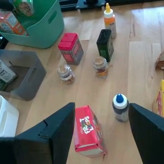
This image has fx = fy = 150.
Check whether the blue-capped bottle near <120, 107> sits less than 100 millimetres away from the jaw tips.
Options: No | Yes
No
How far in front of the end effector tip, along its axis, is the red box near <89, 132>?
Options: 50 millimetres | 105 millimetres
105 millimetres
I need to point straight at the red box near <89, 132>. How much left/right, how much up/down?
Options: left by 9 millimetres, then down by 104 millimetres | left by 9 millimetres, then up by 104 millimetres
left by 9 millimetres, then down by 104 millimetres
